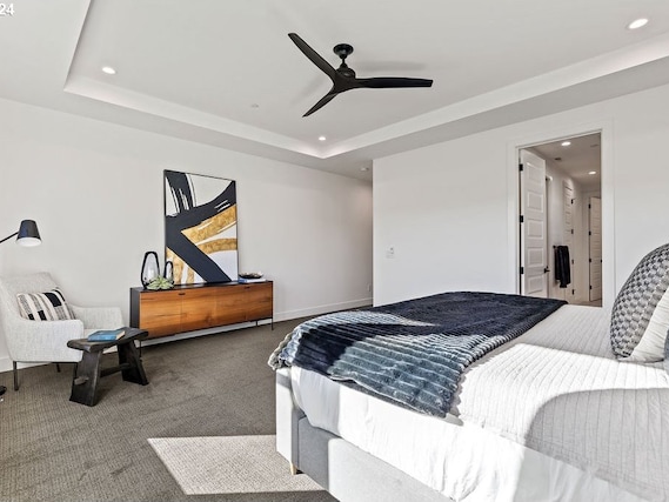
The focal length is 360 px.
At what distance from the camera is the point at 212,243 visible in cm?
485

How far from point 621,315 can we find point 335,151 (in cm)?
444

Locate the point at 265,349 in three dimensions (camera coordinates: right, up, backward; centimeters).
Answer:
(-78, -111, -405)

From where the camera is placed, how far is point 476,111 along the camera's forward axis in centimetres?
381

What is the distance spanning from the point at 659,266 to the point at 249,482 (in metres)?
2.01

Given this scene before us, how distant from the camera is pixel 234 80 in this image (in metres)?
3.42

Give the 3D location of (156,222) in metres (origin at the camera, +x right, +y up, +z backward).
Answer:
(-2.19, 0.35, -4.44)

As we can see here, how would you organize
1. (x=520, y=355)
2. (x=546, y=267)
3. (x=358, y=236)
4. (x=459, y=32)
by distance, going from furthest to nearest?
(x=358, y=236) > (x=546, y=267) > (x=459, y=32) > (x=520, y=355)

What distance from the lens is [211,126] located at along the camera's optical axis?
426 cm

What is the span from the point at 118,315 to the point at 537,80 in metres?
4.55

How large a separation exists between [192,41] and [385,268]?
3780mm

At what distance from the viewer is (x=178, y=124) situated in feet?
13.4

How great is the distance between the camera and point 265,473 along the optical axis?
71.2 inches

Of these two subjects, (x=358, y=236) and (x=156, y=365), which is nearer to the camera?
(x=156, y=365)

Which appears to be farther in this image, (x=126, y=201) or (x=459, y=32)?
(x=126, y=201)

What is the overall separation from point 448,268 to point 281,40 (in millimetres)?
3298

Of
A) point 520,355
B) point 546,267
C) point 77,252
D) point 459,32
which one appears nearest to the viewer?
point 520,355

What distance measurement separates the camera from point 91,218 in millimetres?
3962

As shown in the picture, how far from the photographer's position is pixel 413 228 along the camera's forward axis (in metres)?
5.10

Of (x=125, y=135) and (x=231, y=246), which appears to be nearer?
(x=125, y=135)

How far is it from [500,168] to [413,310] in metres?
2.91

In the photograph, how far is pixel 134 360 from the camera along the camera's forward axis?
301 centimetres

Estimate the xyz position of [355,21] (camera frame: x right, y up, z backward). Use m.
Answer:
(0.15, 1.63, -2.55)
